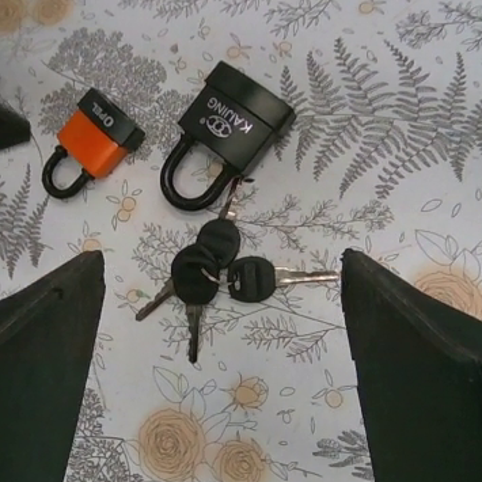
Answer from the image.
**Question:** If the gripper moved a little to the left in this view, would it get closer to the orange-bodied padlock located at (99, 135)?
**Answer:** yes

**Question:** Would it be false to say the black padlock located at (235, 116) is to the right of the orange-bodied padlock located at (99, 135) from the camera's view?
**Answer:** no

